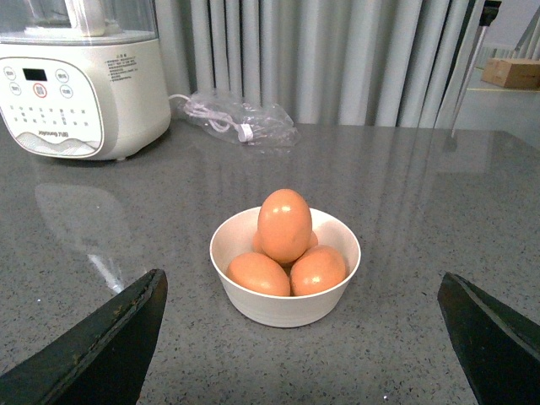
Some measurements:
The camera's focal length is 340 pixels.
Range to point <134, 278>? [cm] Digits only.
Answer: 29.7
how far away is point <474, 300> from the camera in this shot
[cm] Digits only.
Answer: 8.5
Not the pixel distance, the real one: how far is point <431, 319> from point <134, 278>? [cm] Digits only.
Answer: 25.1
